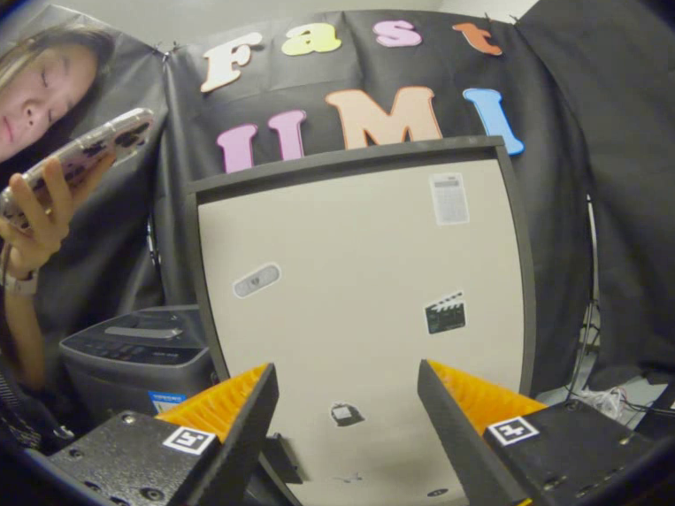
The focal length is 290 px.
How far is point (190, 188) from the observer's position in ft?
0.96

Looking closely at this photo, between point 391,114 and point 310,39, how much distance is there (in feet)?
1.68

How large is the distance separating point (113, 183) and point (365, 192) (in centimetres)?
78.3

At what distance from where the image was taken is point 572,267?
712mm

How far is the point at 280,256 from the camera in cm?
28.3

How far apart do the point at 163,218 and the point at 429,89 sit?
36.64 inches

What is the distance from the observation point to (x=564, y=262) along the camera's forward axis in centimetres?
71.0

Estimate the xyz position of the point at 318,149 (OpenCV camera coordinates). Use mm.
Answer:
(-55, -319, 739)

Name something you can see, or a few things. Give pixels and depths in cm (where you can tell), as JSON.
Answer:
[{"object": "dark grey appliance", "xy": [138, 356]}, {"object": "phone", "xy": [82, 157]}, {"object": "washing machine lid", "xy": [360, 317], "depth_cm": 27.6}]

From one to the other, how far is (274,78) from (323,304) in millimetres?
876

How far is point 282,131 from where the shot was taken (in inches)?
29.37

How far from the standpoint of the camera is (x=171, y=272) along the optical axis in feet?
2.49

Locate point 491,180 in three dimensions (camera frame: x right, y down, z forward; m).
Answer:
(0.166, -0.089, 0.273)

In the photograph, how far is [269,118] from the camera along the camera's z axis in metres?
0.76

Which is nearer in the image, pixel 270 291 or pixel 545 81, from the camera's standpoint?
pixel 270 291

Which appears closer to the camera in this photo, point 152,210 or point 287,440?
point 287,440

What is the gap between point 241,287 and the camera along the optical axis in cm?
28.4
